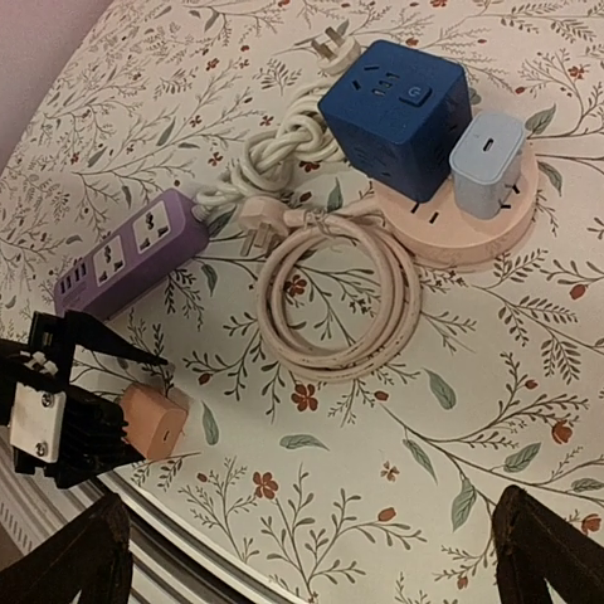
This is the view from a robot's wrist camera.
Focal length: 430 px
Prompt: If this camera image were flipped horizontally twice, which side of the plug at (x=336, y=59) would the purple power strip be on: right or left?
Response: left

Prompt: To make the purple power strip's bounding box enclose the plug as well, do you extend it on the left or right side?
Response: right

